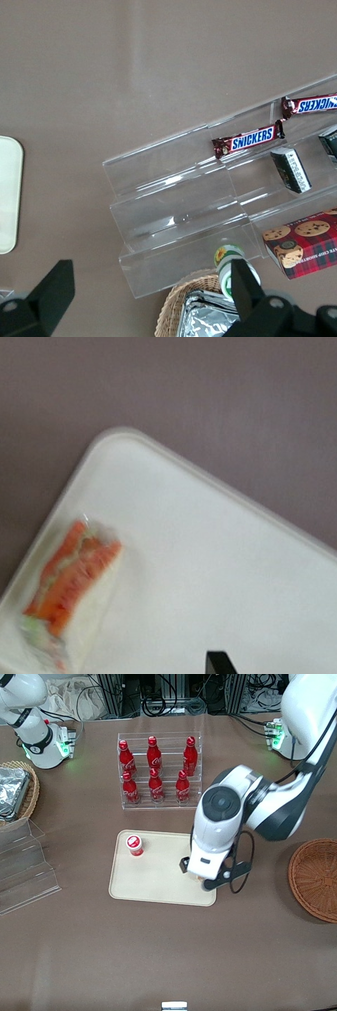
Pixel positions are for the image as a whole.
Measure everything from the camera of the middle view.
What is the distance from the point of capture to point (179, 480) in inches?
15.35

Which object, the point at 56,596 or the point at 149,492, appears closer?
the point at 56,596

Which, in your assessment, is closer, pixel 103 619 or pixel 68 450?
pixel 68 450

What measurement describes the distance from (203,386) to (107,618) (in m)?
0.23

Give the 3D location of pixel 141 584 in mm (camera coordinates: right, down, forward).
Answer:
(-26, 72, 403)

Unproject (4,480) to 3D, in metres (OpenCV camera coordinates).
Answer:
(-0.147, -0.023, 0.378)

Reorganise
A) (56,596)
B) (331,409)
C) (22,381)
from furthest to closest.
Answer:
(331,409), (22,381), (56,596)

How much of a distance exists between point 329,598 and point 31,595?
27.8cm

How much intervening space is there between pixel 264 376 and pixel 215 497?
11.5 cm

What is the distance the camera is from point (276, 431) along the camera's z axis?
1.285ft

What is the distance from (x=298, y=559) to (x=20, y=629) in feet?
0.87

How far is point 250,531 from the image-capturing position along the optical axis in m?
0.40

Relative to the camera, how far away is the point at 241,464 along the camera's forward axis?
1.293 ft

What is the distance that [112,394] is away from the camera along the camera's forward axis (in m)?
0.37

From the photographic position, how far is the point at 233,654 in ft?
1.39

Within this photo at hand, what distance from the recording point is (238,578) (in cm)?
41.0

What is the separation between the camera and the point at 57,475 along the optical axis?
1.252 ft

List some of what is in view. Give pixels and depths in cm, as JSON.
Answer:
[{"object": "sandwich", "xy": [74, 591], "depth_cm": 34.2}, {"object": "beige tray", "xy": [261, 602], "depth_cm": 41.6}]
